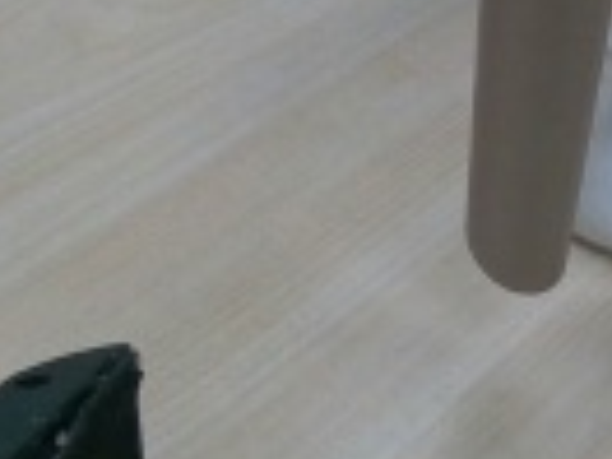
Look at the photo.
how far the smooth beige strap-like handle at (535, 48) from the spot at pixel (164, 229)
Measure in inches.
3.9 inches
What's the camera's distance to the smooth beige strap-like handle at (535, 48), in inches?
5.0 inches
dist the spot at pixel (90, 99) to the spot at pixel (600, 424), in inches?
5.5 inches
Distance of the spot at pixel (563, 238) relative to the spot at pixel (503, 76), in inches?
1.1 inches
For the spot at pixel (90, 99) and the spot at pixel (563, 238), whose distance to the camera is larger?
The spot at pixel (90, 99)
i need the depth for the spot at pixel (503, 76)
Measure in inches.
5.3 inches
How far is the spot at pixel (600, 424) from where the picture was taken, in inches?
6.4 inches
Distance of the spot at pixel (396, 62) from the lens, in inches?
9.5 inches
